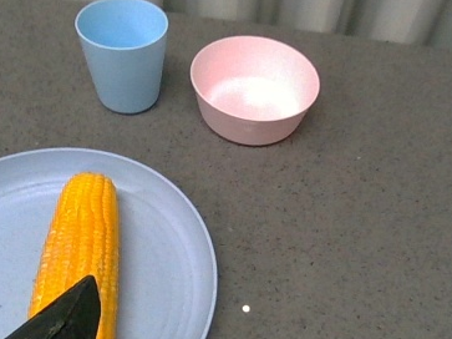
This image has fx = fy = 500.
Input: Can you tell whether the cup is farther from the camera or closer to it than the corn?
Output: farther
Input: For grasp planning: is the width of the bowl located at (255,85) more than 20 centimeters?
Output: no
Input: Looking at the corn, would the bowl located at (255,85) have to come closer to the camera or go farther from it to end up there?
Output: closer
Input: In comparison with the cup, is the bowl located at (255,85) positioned left or right in the photo?
Output: right
Input: Does the cup need to move down or up in the image so that it reaches the corn?
Output: down
Input: To place the corn at the bowl located at (255,85), which direction across the image would it travel, left or right?
Output: right
